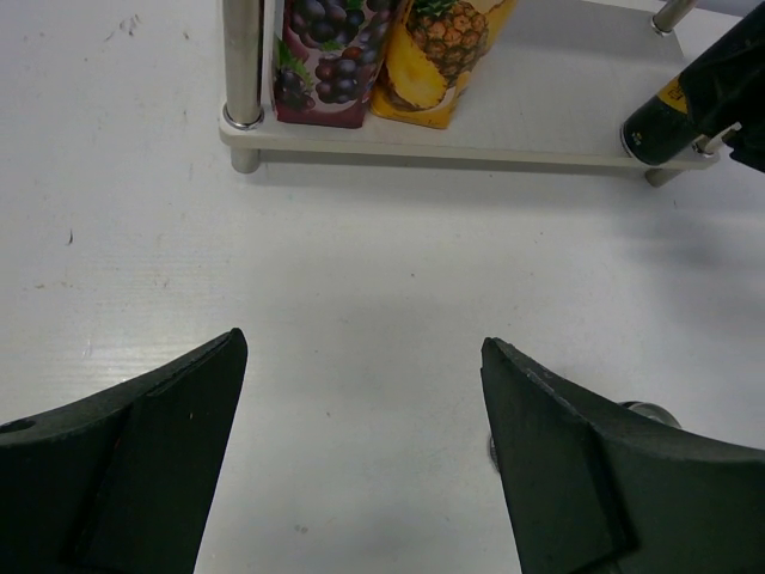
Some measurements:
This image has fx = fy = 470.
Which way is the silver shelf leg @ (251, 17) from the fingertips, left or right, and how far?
7.1cm to the left

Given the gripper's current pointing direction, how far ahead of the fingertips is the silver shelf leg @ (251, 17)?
20.9cm

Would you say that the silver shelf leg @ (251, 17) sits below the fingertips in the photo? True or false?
false

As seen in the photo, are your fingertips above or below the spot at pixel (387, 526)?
above

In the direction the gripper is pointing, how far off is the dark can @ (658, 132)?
30.7cm

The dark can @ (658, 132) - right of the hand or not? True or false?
true

